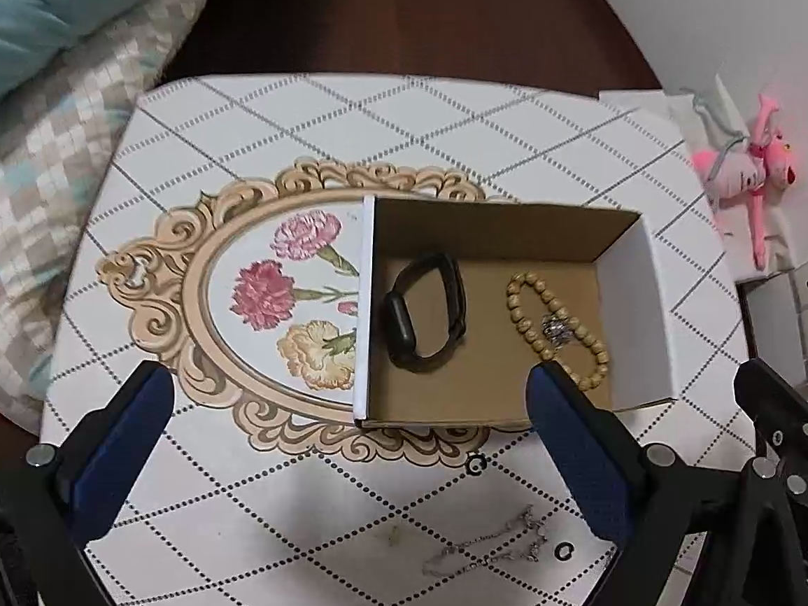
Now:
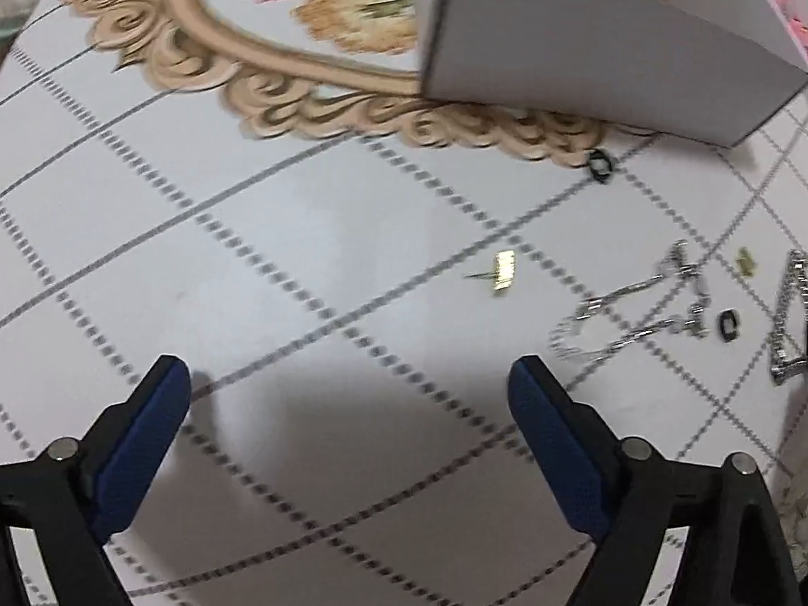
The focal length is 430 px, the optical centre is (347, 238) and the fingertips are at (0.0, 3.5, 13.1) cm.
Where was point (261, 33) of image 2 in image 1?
[255, 365]
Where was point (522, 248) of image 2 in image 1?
[409, 520]
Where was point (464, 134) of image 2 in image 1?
[383, 451]
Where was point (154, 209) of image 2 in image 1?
[198, 485]
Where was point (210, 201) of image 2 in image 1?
[231, 486]
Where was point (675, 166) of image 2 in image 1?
[543, 449]
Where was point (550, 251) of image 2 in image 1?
[426, 521]
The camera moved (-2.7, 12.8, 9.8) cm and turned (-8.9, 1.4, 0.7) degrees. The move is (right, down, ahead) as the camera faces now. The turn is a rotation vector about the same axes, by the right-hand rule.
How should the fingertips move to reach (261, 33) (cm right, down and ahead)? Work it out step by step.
Same point in image 1: (255, 365)
Lens distortion: too large to triangulate
Depth by eye ≈ 16.8 cm
Right of the camera ≈ -3.7 cm
Down from the camera ≈ -8.9 cm
From the fingertips = (right, down, depth) − fingertips = (-3.7, -8.9, 16.8) − (0.0, 3.5, 13.1) = (-3.7, -12.4, 3.7) cm
Between the fingers? no
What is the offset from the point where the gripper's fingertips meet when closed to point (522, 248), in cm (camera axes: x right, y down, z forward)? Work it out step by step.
Same point in image 1: (409, 520)
Lens distortion: too large to triangulate
Depth by eye ≈ 13.8 cm
Right of the camera ≈ 5.9 cm
Down from the camera ≈ 0.3 cm
From the fingertips = (right, down, depth) − fingertips = (5.9, 0.3, 13.8) − (0.0, 3.5, 13.1) = (5.9, -3.2, 0.7) cm
Between the fingers? no
